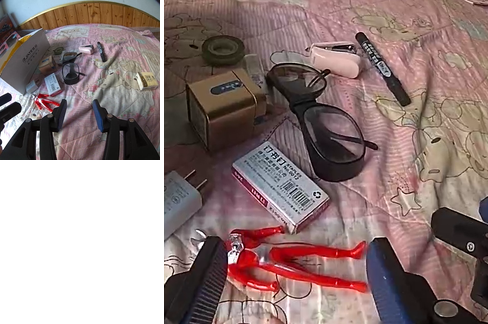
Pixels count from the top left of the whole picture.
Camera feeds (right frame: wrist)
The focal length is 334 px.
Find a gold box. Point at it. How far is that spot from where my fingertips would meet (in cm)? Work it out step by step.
Where the fingertips would meet: at (295, 245), depth ≈ 13.1 cm
Gold box: at (226, 110), depth ≈ 24.4 cm
Ahead = object depth − fingertip depth = 24.4 − 13.1 = 11.3 cm
Right of the fingertips ≈ -5.2 cm
Down from the fingertips ≈ -7.0 cm
Distance = √(ahead² + right² + down²) = √(11.3² + (-5.2)² + (-7.0)²) = 14.3 cm
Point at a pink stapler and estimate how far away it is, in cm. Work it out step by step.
Location: (337, 56)
Edges: (310, 60), (363, 60)
Span in the image = 363 − 310 = 53 px
Actual span ≈ 5.9 cm
Distance from the camera = focal length × actual span / span in the image = 334 × 5.9 / 53 = 37.2 cm
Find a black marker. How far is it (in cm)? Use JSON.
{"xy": [382, 68], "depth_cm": 37.6}
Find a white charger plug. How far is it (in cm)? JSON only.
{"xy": [168, 205], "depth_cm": 21.3}
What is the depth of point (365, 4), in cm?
50.9
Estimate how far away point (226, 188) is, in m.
0.251
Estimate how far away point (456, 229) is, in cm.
16.1
